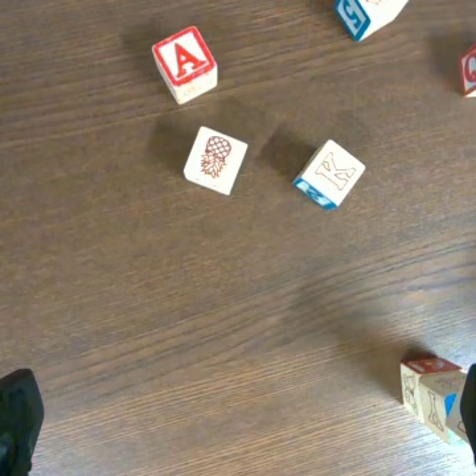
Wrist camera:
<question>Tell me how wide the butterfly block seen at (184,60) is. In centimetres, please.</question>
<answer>Around 3.3 centimetres across.</answer>
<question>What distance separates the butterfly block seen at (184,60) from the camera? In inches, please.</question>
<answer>Looks like 10.3 inches.</answer>
